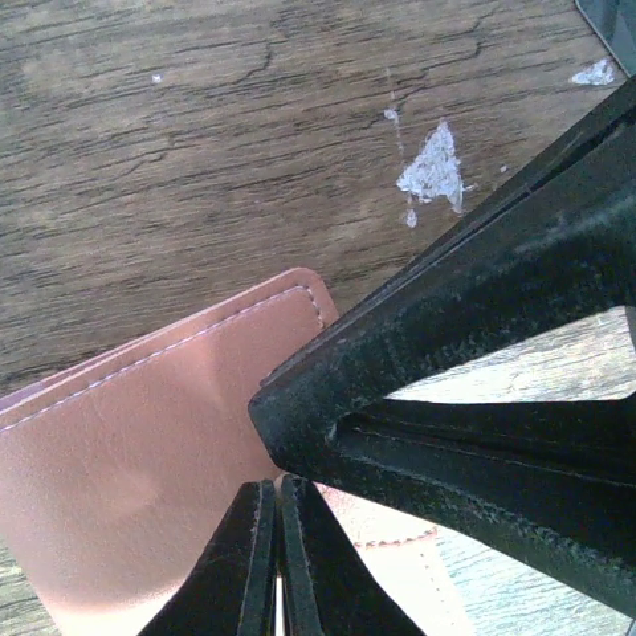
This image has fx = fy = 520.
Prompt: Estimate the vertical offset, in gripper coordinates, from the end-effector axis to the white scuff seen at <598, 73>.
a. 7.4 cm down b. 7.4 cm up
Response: b. 7.4 cm up

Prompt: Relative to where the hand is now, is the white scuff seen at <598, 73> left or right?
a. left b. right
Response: b. right

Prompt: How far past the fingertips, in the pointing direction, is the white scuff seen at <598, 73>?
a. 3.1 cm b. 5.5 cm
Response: b. 5.5 cm

